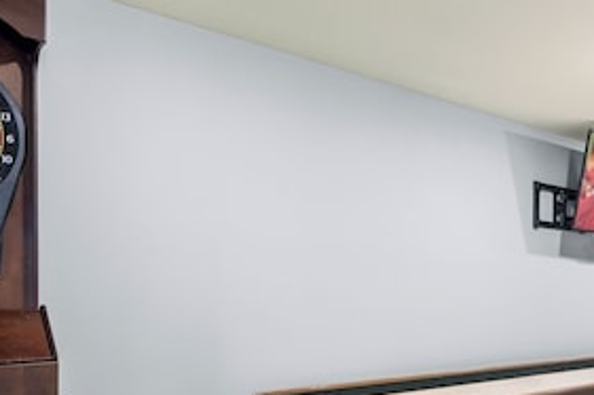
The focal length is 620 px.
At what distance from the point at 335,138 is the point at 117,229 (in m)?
1.10

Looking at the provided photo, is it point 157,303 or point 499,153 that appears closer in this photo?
point 157,303

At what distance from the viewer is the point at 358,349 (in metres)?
3.00

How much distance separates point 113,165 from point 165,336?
2.23ft

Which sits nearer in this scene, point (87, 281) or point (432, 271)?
point (87, 281)

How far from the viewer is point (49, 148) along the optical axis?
2.46 m

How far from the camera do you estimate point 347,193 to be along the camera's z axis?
3.08m

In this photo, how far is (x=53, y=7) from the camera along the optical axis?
2572mm

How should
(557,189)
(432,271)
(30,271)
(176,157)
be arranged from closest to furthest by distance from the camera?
(30,271)
(176,157)
(432,271)
(557,189)

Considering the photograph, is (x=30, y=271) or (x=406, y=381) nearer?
(x=30, y=271)

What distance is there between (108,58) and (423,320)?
1.89m

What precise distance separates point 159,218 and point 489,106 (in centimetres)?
199

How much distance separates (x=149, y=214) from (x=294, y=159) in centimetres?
71

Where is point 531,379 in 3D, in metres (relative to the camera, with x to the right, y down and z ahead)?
(1.26, 0.97, 3.05)

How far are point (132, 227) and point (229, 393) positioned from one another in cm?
79

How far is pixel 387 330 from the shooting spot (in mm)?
3102

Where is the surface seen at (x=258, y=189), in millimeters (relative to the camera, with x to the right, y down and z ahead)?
(-142, -23, 2852)

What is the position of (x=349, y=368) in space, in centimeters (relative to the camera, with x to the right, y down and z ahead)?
(26, 84, 296)

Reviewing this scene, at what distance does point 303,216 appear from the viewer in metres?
2.93

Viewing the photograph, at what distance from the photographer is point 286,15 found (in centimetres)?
264

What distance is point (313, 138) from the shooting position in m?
3.03

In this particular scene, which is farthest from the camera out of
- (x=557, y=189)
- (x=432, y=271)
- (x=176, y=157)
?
(x=557, y=189)

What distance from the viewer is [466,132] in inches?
141
